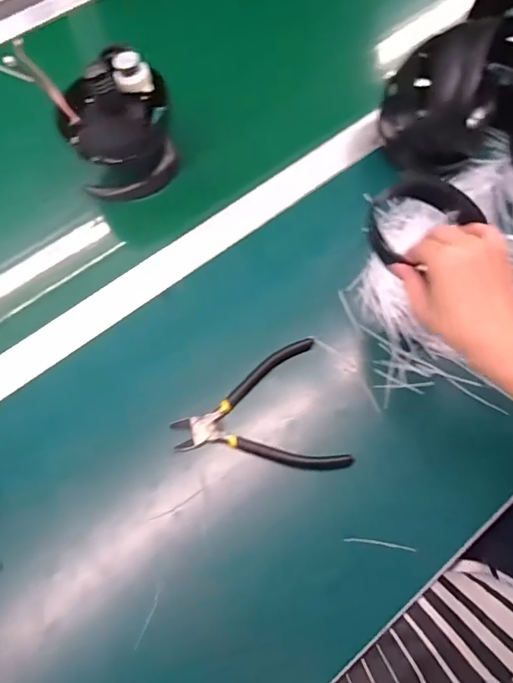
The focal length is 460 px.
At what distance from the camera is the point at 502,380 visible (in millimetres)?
331

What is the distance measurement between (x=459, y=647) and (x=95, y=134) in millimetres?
543

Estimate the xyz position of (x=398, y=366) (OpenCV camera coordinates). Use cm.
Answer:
(13.2, 2.3, 43.4)

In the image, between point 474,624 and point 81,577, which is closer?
point 474,624

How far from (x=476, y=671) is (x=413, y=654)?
8.0 cm

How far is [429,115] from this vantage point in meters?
0.45

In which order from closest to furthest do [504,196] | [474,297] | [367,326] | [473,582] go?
[474,297] → [473,582] → [367,326] → [504,196]

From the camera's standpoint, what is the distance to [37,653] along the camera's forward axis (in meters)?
0.35

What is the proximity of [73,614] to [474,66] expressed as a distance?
1.856 feet

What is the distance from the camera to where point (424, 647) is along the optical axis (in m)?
0.36

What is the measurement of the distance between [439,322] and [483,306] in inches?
1.26

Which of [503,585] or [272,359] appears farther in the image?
[272,359]

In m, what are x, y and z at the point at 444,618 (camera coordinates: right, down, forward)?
(0.149, 0.219, 0.368)

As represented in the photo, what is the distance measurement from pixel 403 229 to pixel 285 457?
269mm

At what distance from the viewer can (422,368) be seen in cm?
43.3

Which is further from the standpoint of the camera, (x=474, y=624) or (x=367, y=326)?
(x=367, y=326)

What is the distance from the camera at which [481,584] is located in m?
0.36

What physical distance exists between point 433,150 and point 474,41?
0.329 ft

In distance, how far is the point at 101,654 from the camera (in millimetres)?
356

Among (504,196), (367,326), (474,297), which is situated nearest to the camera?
(474,297)

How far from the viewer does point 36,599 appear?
367 mm

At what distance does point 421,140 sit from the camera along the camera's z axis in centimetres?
47.3

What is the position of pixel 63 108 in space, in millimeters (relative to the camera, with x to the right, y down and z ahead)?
(-199, -240, 478)
